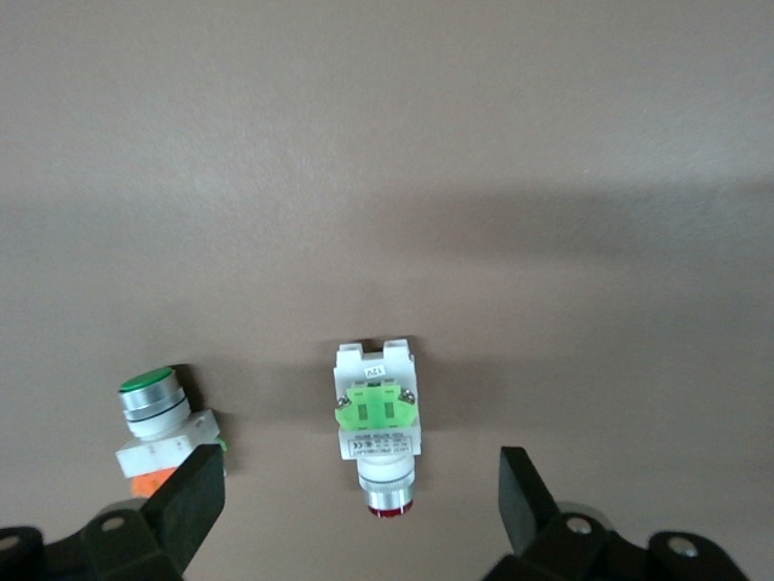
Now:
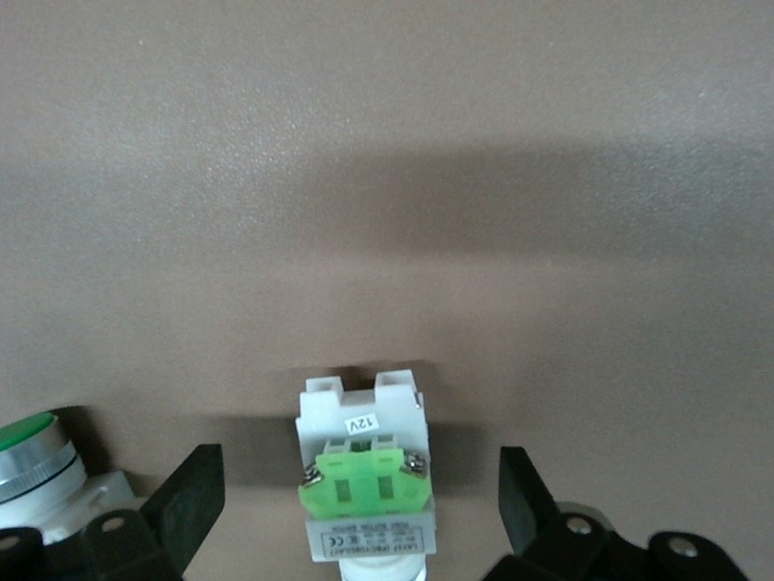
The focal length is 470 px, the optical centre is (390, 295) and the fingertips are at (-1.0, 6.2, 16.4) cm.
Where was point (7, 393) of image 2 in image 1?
[138, 354]
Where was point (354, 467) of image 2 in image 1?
[370, 396]
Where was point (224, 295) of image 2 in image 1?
[286, 292]
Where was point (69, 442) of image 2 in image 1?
[181, 387]
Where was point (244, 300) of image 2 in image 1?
[299, 295]
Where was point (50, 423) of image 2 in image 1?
[170, 373]
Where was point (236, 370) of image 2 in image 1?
[292, 340]
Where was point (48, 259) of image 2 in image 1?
[174, 266]
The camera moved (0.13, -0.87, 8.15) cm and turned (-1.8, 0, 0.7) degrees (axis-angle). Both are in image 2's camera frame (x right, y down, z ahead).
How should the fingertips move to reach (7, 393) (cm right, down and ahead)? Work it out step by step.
Same point in image 1: (138, 354)
Lens distortion: small
With the camera's turn undone = (138, 354) rotated by (1.8, 0, -0.7) degrees = (140, 342)
Disparity in x = 140 − 7 = 133 px
Pixels from centre = 140 − 390 = -250 px
Depth = (focal length × move right − pixels from centre × move ahead) ÷ disparity = (470 × 0.13 − (-250) × 8.15) ÷ 133 = (61.1 − (-2037.5)) ÷ 133 = 2098.6 ÷ 133 = 15.8 cm
Right of the camera = (x − centre x) × depth ÷ focal length = (7 − 390) × 15.8 ÷ 470 = -12.9 cm
Down from the camera = (y − centre y) × depth ÷ focal length = (393 − 295) × 15.8 ÷ 470 = 3.3 cm
Offset = (right, down, depth) − fingertips = (-12.9, 3.3, 15.8) − (-1.0, 6.2, 16.4) = (-11.9, -2.9, -0.6) cm
If I closed now, would that point be between the fingertips? no
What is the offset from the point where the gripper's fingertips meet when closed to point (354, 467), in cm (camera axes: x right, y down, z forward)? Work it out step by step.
Same point in image 1: (370, 396)
Lens distortion: small
With the camera's turn undone = (370, 396) rotated by (1.8, 0, -0.7) degrees = (371, 381)
Disparity in y = 381 − 467 = -86 px
Pixels from centre = 381 − 295 = 86 px
Depth = (focal length × move down − pixels from centre × move ahead) ÷ disparity = (470 × (-0.87) − 86 × 8.15) ÷ (-86) = (-408.9 − 700.9) ÷ (-86) = -1109.8 ÷ (-86) = 12.9 cm
Right of the camera = (x − centre x) × depth ÷ focal length = (354 − 390) × 12.9 ÷ 470 = -1.0 cm
Down from the camera = (y − centre y) × depth ÷ focal length = (467 − 295) × 12.9 ÷ 470 = 4.7 cm
Offset = (right, down, depth) − fingertips = (-1.0, 4.7, 12.9) − (-1.0, 6.2, 16.4) = (0.0, -1.5, -3.5) cm
If I closed now, would that point be between the fingertips? maybe
